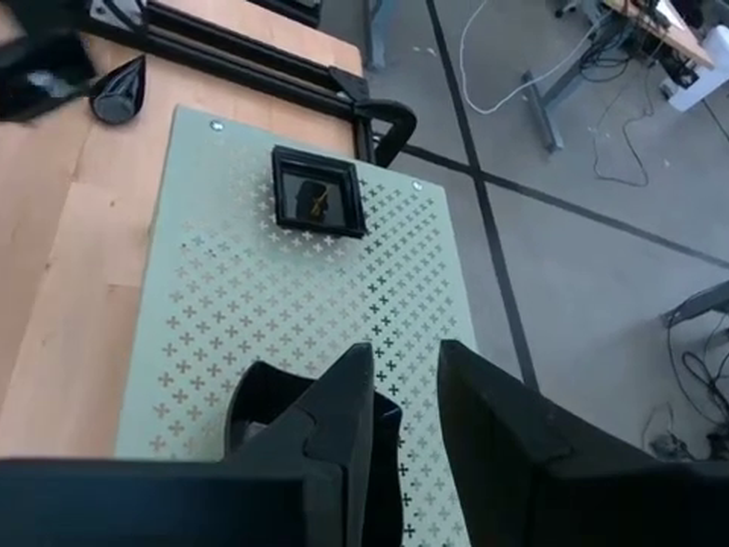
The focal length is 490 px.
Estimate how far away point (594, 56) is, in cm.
258.4
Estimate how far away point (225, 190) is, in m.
0.33
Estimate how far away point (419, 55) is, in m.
2.66
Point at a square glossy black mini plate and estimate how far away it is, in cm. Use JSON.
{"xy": [315, 180], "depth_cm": 35.0}
